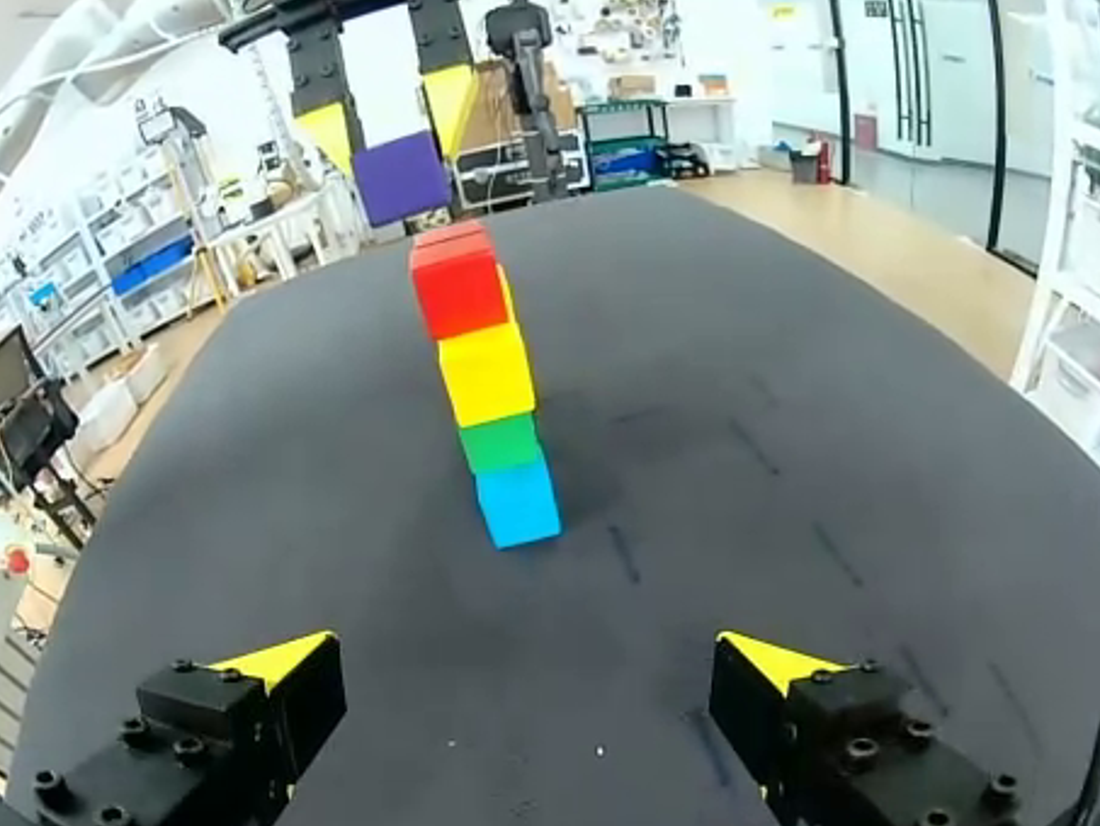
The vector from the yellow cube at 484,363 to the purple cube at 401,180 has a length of 7.6 cm.
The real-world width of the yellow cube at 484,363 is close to 3.0 cm.
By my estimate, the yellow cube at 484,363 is 17.8 cm from the camera.
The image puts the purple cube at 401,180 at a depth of 16.2 cm.
